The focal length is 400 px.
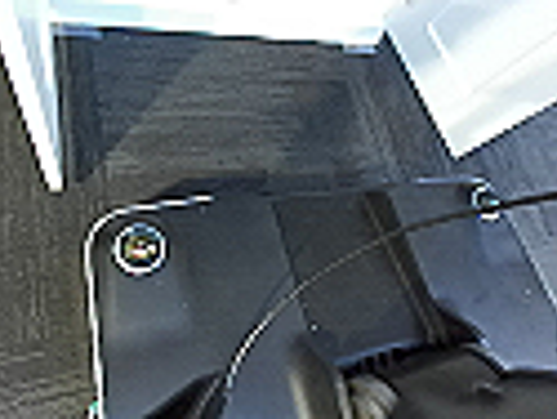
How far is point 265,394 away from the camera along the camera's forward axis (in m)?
0.413

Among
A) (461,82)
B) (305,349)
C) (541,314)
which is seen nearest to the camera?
(305,349)

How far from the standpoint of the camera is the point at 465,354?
1.451 feet

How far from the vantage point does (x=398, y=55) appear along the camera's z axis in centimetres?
115.3

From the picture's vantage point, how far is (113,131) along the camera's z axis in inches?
29.62

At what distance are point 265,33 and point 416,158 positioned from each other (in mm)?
494

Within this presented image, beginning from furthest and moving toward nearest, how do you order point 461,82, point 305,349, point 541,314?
point 461,82
point 541,314
point 305,349

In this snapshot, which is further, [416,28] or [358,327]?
[416,28]

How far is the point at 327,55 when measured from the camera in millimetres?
1046

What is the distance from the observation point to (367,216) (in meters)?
0.632

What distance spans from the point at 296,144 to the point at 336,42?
1.163 ft

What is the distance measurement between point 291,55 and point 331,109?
0.165m

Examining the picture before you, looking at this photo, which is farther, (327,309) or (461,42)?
(461,42)

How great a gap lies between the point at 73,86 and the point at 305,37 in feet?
1.869

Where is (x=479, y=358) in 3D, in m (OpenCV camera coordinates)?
(0.220, 0.164, 0.437)

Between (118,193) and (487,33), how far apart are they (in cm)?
74.2

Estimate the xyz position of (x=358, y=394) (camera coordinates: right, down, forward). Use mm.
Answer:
(80, 185, 395)

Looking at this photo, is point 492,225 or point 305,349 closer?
point 305,349

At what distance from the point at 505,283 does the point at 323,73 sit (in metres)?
0.653

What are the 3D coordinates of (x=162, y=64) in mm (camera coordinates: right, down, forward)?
(-244, -305, 844)

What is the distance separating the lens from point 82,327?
24.55 inches

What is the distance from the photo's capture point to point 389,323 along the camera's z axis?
0.538 meters

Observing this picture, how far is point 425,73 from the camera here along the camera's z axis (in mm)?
902
